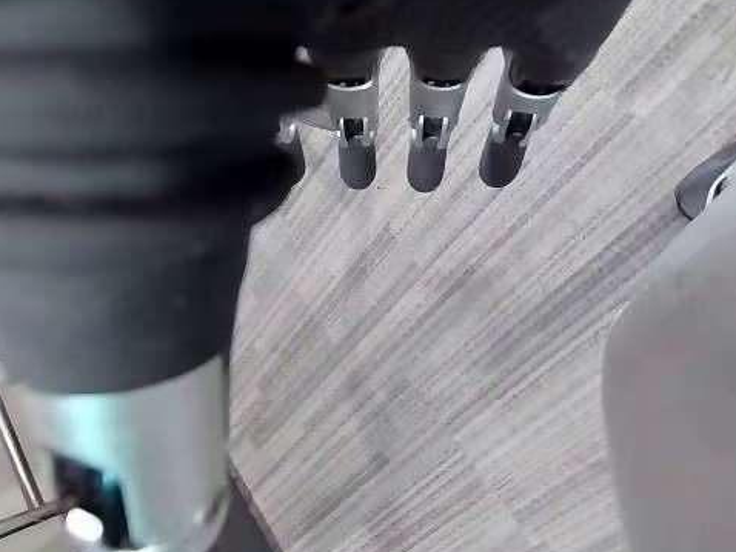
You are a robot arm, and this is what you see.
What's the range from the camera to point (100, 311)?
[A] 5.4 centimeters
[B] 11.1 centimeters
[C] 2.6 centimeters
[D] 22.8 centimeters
A
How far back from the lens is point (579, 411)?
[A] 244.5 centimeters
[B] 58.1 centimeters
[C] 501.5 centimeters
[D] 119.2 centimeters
B
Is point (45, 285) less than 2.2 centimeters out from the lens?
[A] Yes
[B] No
B
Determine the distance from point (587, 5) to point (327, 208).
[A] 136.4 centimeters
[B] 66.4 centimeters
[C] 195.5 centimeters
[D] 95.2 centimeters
B
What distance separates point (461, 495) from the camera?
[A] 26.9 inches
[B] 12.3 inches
A
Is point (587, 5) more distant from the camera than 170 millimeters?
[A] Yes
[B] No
B
